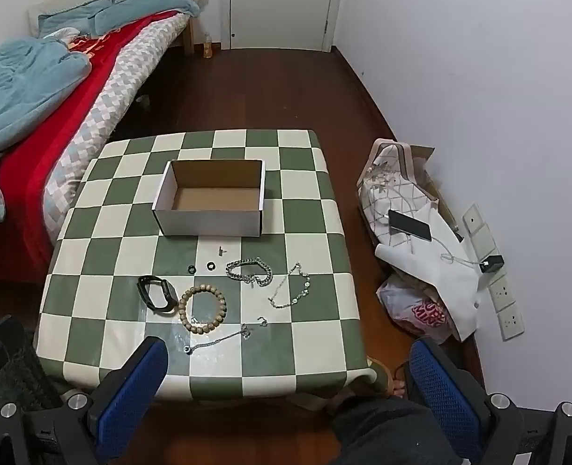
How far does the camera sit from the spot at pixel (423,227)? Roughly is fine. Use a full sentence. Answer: The z-distance from the camera to the spot at pixel (423,227) is 86 centimeters.
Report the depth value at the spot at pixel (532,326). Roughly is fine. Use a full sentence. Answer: From the lens, the spot at pixel (532,326) is about 53 centimeters away.
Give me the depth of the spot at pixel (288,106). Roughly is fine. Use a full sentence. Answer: Looking through the camera, the spot at pixel (288,106) is about 155 centimeters away.
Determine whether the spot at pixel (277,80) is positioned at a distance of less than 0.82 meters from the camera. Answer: Nope
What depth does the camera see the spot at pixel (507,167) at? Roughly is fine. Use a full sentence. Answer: In this image, the depth of the spot at pixel (507,167) is roughly 64 centimeters.
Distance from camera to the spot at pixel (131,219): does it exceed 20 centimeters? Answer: Yep
